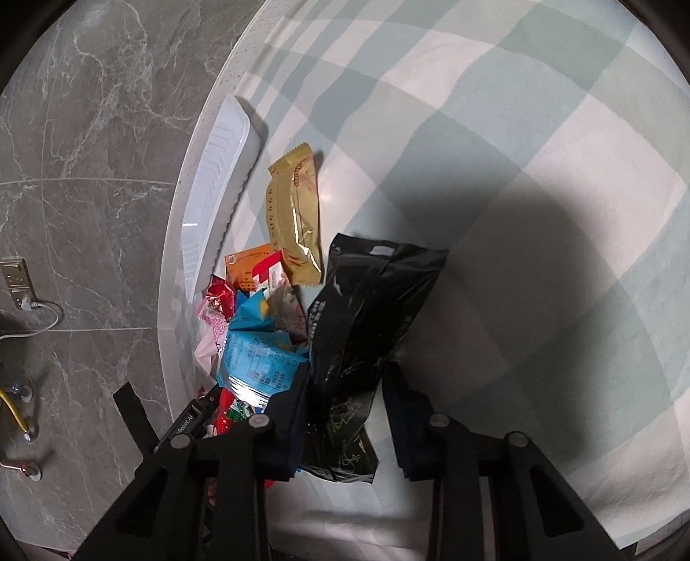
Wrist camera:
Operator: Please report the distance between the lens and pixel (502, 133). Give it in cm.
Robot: Depth: 8.3 centimetres.
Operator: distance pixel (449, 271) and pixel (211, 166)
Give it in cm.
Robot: 41.7 centimetres or so.
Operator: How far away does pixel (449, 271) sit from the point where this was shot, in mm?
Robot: About 102 millimetres.
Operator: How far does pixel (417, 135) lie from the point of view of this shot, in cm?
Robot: 11.3 centimetres, roughly.
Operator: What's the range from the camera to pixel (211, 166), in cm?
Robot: That's 37.3 centimetres.
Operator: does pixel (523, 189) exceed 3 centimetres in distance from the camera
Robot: yep
